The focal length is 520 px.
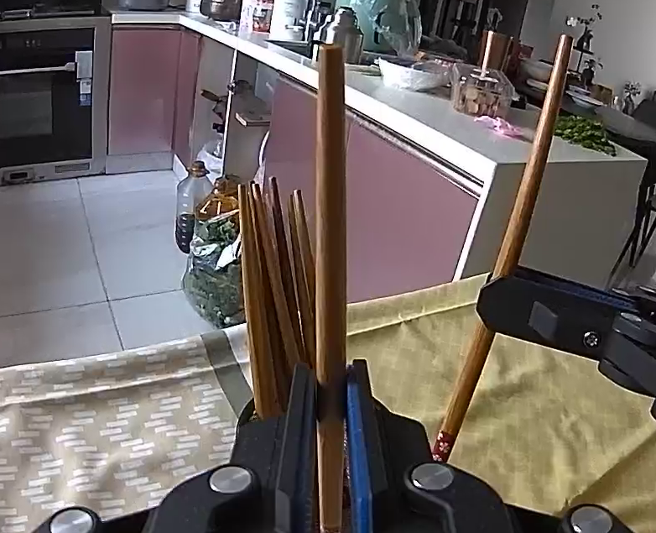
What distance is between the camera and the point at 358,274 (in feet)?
3.920

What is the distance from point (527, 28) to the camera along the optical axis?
156.80 inches

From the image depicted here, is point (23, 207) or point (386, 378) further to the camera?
point (23, 207)

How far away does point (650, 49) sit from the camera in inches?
193.40

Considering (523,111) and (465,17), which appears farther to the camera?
(465,17)

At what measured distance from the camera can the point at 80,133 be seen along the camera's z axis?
2177mm

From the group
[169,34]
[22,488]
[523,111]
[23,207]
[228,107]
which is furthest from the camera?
[169,34]

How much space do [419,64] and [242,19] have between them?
1.102 metres

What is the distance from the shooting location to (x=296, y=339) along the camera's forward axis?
0.927 feet

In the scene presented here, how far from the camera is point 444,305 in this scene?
1.823 feet

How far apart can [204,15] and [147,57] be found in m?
0.355

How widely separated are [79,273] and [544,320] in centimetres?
178.8

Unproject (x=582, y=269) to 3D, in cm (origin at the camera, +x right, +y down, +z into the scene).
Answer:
(62.0, 1.0, 115.5)

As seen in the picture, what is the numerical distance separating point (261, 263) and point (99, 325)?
4.572ft

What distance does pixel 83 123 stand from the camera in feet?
7.079

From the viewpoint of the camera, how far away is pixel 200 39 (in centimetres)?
199.4

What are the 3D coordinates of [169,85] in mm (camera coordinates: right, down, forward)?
(-758, -858, 2276)

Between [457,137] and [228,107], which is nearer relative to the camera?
[457,137]

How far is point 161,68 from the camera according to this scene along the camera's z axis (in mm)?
2204

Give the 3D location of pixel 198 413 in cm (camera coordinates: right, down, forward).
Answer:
(-9.9, 11.2, 37.6)

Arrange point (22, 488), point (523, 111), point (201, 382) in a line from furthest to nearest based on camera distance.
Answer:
point (523, 111)
point (201, 382)
point (22, 488)

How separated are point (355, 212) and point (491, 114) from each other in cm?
37.7

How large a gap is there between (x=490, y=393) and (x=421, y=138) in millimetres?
590
